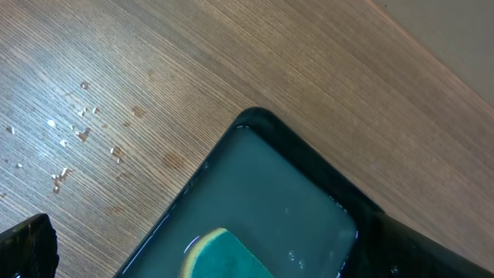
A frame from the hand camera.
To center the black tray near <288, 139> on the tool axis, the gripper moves 3.0 in right and 3.1 in down.
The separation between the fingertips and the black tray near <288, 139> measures 8.9 in.
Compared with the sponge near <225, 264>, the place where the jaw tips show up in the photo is higher.
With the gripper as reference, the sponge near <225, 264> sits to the right.
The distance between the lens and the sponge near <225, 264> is 9.6 in.
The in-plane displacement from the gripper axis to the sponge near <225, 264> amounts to 0.5 in right and 5.4 in down.
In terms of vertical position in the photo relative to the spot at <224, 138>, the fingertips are further down.
